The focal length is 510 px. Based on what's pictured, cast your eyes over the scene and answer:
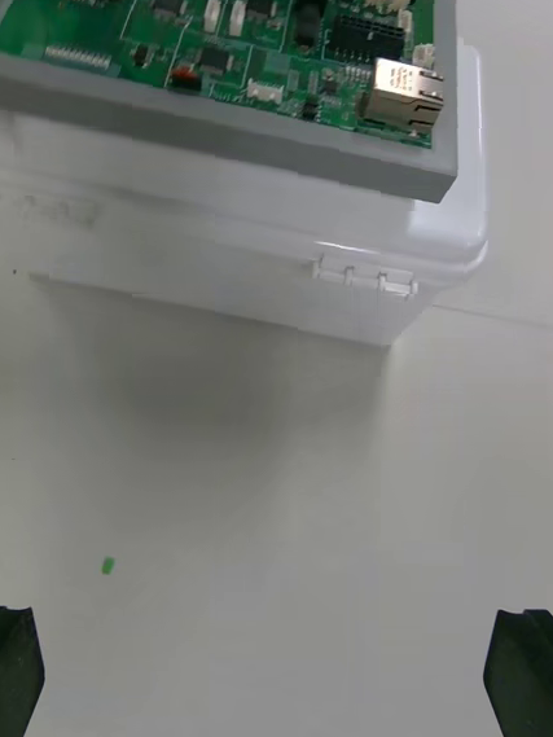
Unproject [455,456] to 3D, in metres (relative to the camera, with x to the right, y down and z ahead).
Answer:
(0.108, 0.053, 0.308)

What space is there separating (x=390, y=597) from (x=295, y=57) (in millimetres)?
259

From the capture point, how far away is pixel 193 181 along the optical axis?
206 millimetres

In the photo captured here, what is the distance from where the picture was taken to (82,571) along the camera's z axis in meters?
0.255

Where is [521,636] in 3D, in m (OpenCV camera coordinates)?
(0.043, 0.047, 0.088)

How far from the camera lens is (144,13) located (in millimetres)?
189

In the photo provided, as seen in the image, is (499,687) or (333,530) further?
(333,530)

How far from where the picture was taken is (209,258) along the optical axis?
0.252 meters

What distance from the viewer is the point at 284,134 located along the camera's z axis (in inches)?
6.94

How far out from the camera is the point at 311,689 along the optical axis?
0.819 ft

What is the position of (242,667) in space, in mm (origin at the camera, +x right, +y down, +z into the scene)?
(-17, 149, 249)

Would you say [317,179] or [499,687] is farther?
[317,179]

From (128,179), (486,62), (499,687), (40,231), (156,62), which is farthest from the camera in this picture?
(486,62)

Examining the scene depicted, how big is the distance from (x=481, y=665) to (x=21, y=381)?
0.960ft

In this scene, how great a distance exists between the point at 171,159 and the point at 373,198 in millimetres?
81

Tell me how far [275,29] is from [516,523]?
0.280 metres

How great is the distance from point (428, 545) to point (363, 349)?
0.124 metres

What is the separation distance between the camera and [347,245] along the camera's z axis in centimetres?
22.4

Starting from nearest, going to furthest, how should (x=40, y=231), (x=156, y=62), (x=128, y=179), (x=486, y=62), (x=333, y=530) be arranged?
(x=156, y=62) < (x=128, y=179) < (x=40, y=231) < (x=333, y=530) < (x=486, y=62)

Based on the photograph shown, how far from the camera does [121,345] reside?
30.4 cm

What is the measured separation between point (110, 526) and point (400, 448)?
171 mm

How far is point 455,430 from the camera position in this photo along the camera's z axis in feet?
1.034
